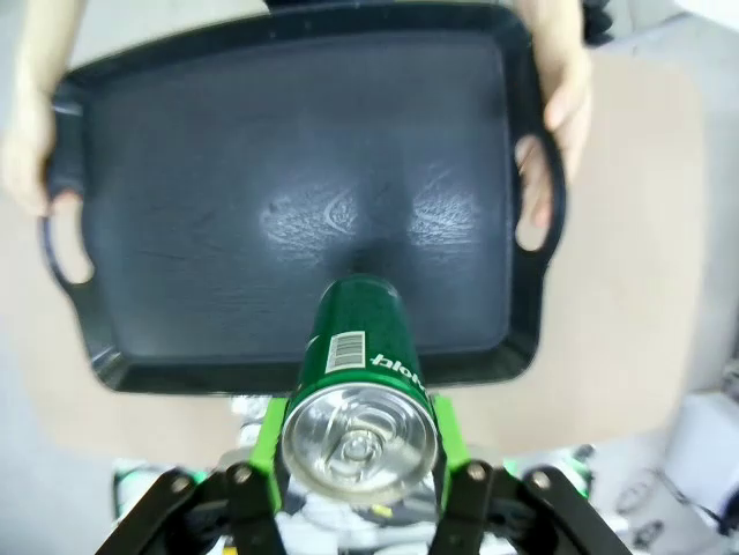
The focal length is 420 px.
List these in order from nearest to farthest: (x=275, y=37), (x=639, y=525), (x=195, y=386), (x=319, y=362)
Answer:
1. (x=319, y=362)
2. (x=275, y=37)
3. (x=195, y=386)
4. (x=639, y=525)

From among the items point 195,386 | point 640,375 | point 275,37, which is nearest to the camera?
point 275,37

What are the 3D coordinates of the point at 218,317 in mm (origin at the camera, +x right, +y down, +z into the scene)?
(-126, 24, 332)

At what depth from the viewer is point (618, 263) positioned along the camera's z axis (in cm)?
52.0

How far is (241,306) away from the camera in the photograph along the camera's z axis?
328 millimetres

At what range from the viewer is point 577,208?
1.640 ft

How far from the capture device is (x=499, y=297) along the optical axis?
32.5 cm

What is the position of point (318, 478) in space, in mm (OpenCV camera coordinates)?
(-16, 57, 117)

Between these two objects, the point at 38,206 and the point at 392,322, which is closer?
the point at 392,322

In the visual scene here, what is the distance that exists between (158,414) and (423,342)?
48.4 centimetres

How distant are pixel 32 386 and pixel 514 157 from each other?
845 millimetres

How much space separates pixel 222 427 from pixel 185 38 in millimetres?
532

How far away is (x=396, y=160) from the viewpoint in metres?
0.298

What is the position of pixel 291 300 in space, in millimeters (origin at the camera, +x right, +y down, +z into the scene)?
(-62, 9, 326)

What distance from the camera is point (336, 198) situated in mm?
305

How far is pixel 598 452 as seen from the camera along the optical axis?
5.484 ft

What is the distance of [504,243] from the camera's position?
314mm

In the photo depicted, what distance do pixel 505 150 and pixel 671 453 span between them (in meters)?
2.223

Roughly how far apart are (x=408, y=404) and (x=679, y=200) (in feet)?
1.991

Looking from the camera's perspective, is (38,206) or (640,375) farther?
(640,375)

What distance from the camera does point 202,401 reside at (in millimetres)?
581

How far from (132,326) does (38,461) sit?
96.37 inches
